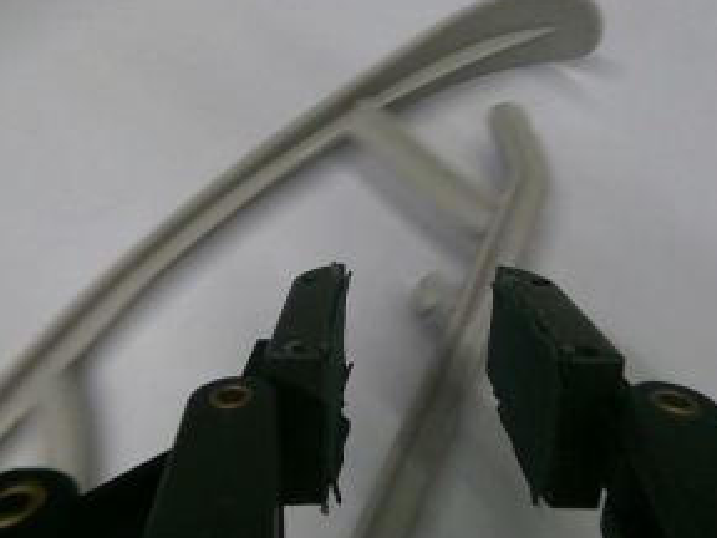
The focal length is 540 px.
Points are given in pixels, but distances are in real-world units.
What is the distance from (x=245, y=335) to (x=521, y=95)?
0.112 meters

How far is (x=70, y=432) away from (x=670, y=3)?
0.747 feet

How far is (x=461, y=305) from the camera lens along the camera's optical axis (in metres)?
0.142

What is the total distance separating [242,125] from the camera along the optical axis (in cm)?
16.8

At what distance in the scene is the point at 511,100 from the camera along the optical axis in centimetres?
17.0

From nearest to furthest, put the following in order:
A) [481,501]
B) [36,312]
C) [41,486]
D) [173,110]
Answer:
[41,486]
[481,501]
[36,312]
[173,110]

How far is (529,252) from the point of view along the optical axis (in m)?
0.149

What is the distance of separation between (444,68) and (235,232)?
85 millimetres

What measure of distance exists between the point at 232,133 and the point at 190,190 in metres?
0.023

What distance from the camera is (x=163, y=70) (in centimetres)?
17.7

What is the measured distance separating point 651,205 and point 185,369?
136 mm

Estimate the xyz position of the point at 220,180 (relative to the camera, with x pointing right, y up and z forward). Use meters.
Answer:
(-0.040, 0.026, 0.159)

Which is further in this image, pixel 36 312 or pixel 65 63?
pixel 65 63

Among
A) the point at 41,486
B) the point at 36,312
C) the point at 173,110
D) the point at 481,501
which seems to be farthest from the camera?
the point at 173,110

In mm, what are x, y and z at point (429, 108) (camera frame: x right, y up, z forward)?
(22, 50, 169)

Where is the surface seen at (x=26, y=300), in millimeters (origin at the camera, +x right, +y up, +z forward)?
(-90, -8, 147)

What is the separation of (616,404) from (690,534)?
0.87 inches

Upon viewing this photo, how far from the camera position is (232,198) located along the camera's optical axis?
0.157 meters

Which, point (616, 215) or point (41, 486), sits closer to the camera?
point (41, 486)

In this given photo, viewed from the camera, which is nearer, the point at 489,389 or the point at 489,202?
the point at 489,389

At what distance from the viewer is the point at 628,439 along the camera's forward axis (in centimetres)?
6.5

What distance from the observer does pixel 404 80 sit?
0.569 ft

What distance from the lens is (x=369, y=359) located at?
0.138m
